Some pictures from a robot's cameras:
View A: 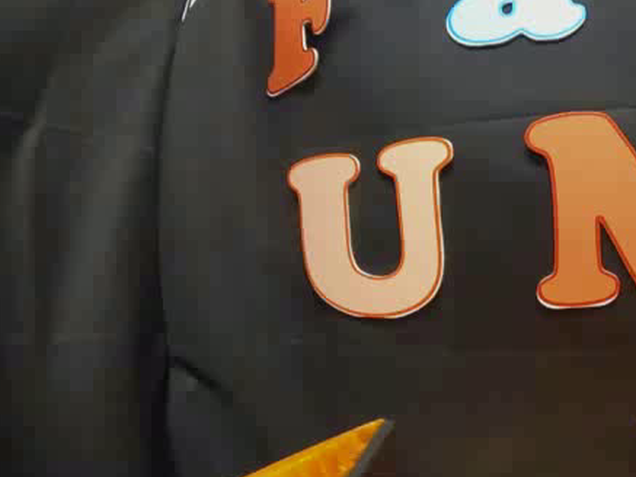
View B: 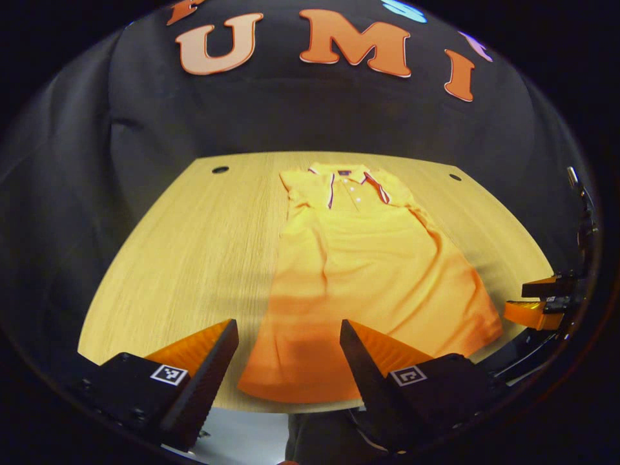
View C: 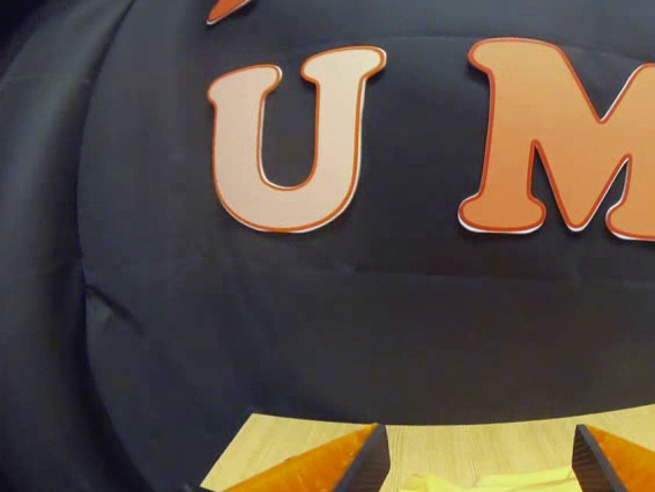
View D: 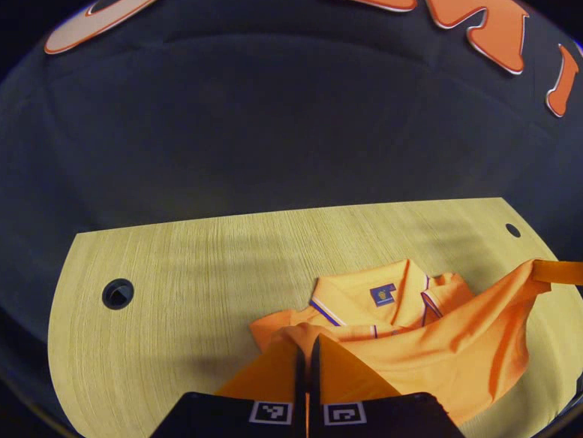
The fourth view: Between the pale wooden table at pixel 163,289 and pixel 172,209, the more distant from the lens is pixel 172,209.
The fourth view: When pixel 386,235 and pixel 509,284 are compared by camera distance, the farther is pixel 386,235.
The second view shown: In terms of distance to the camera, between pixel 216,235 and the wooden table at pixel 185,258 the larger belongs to pixel 216,235.
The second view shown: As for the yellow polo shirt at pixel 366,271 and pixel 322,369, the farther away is the yellow polo shirt at pixel 366,271.
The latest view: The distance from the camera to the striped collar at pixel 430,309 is 26.1 cm.
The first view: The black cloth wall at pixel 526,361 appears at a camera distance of 64.1 cm.
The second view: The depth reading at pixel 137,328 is 19.6 cm.
